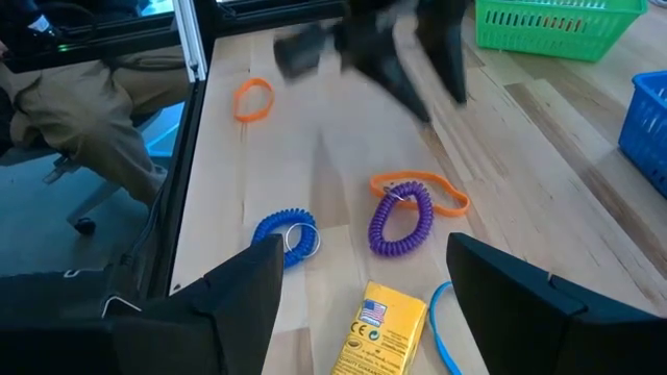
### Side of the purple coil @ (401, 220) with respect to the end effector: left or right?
Right.

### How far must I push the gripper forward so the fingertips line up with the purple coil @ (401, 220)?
Around 13.1 cm.

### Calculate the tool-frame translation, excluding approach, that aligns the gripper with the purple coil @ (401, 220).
3.5 cm to the right, 5.6 cm down.

